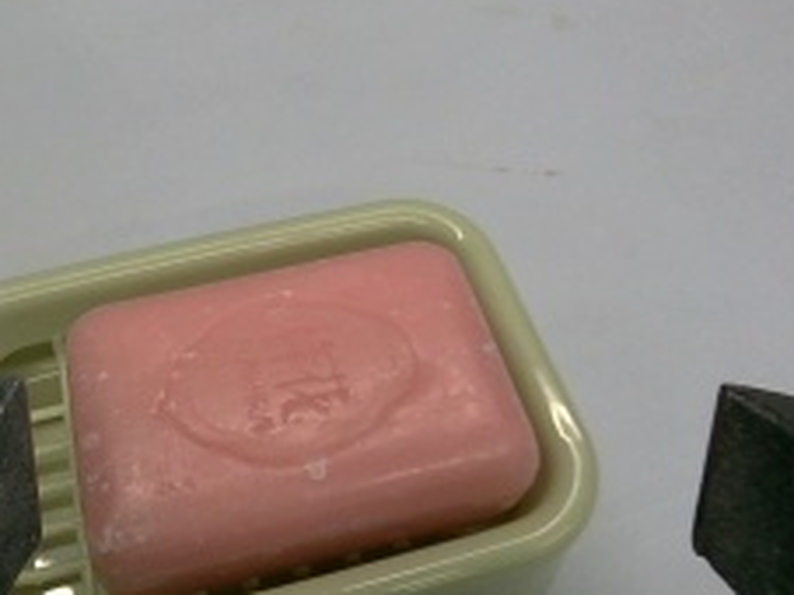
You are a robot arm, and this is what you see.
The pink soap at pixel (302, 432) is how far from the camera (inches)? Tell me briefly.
5.0 in, roughly.
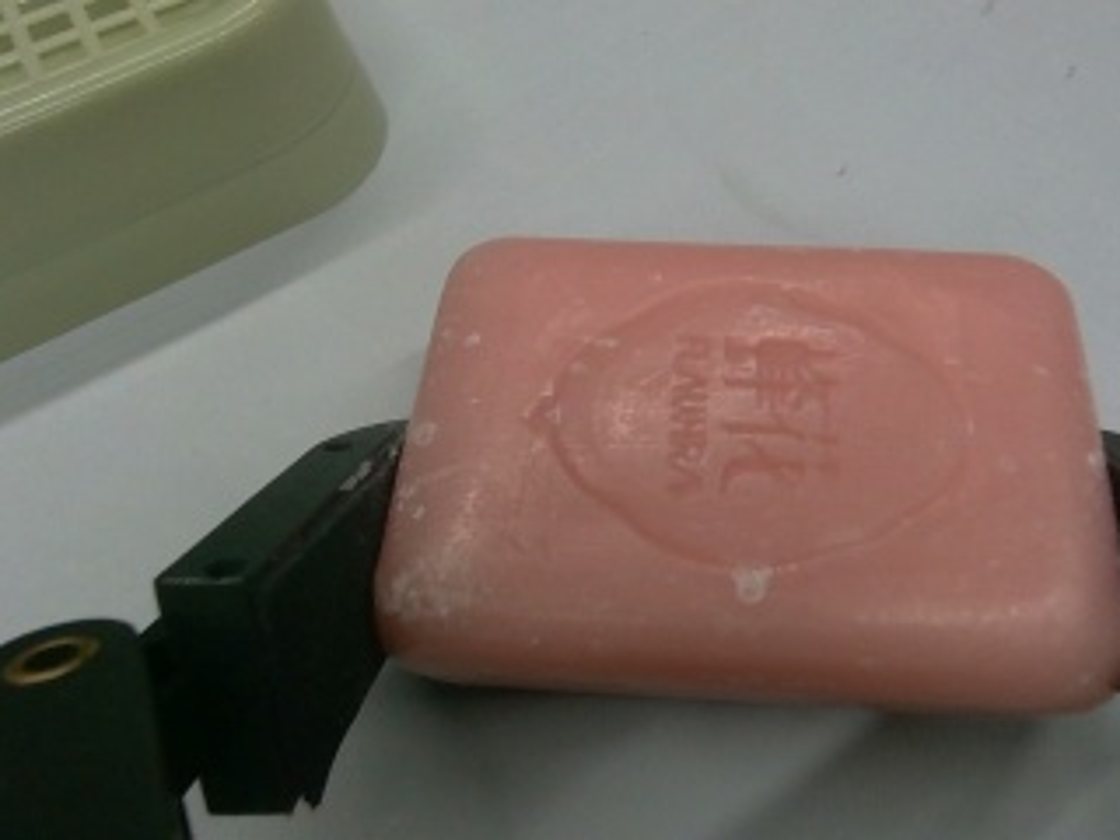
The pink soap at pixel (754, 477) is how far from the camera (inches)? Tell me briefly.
2.9 in, roughly.
